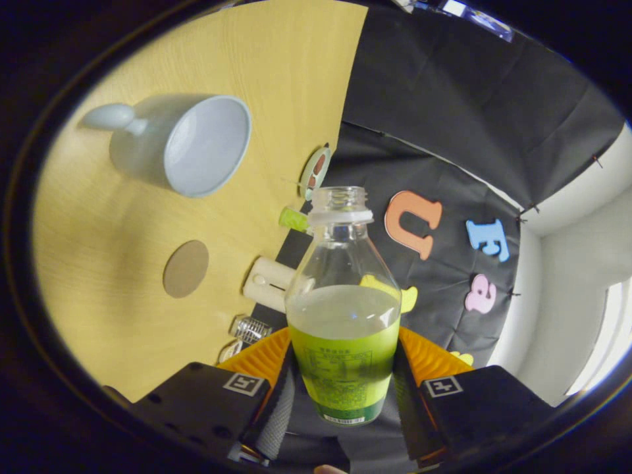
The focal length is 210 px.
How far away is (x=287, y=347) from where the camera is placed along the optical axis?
0.104 metres

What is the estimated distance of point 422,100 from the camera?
69.9cm

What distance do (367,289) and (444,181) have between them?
1.151 m

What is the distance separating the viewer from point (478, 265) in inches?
34.70

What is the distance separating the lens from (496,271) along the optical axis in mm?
882

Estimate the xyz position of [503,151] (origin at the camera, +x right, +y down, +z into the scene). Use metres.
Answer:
(1.003, -0.567, 0.717)

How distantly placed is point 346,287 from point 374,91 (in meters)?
1.089

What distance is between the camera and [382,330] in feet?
0.280

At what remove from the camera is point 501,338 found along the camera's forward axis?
0.811m

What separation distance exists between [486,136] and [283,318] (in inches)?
55.11

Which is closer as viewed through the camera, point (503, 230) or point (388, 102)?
point (388, 102)

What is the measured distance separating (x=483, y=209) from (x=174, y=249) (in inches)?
55.40

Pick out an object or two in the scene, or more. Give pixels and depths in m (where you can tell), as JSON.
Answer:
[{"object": "wooden table", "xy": [120, 316]}, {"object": "round brown coaster", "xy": [185, 268]}, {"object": "clear bottle", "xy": [343, 309]}, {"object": "round patterned disc", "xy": [315, 171]}, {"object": "small clear ribbed cap", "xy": [249, 328]}, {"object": "green clip", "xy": [293, 219], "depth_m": 0.606}]

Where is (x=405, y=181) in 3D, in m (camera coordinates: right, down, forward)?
(0.426, -0.317, 0.937)

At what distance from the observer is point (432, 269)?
0.862 metres

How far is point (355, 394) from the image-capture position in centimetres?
8.7

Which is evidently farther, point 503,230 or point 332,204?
point 503,230

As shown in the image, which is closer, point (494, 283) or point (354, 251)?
point (354, 251)
